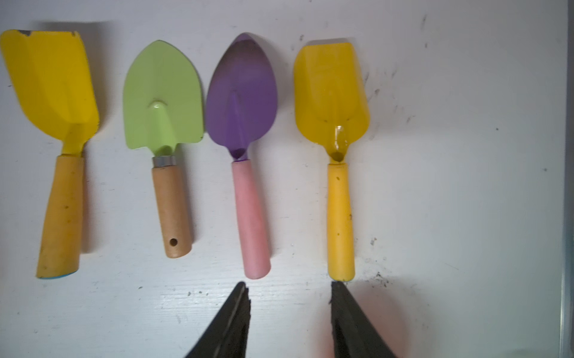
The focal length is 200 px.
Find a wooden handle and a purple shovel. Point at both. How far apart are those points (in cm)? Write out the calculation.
Wooden handle: at (168, 183), depth ≈ 17.8 cm
Purple shovel: at (242, 93), depth ≈ 17.0 cm
Offset across the image ≈ 9.7 cm
Depth offset = 17.8 − 17.0 = 0.8 cm
Total distance = √(offset across the image² + depth offset²) = √(9.7² + 0.8²) = 9.7 cm
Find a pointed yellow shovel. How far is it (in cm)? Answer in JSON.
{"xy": [64, 115], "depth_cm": 18.5}
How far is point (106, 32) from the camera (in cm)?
18.8
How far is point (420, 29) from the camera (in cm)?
19.1
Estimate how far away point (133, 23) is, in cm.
18.7
